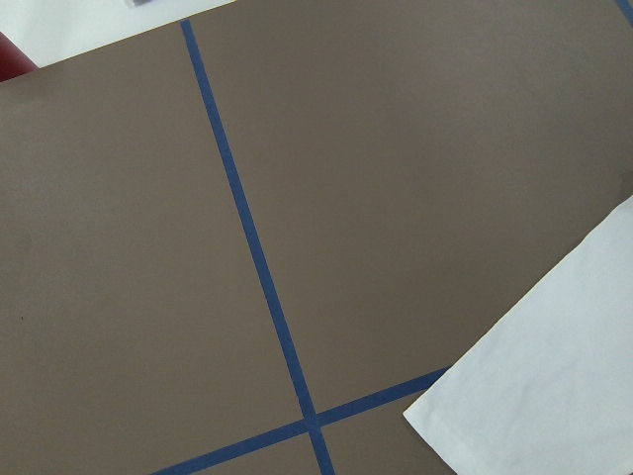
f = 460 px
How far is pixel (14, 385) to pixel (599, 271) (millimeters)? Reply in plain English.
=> My estimate is 489 mm.
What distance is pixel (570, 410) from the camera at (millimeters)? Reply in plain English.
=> The camera is 347 mm from pixel (570, 410).
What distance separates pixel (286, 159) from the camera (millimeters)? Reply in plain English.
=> Depth: 415 mm.
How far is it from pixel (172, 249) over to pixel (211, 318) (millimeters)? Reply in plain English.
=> I get 70 mm.
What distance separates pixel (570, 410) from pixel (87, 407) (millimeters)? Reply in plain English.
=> About 378 mm, straight-line.
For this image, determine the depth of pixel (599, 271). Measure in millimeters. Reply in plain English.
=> It's about 371 mm away.
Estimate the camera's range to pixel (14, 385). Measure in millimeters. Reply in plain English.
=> Roughly 379 mm from the viewpoint.
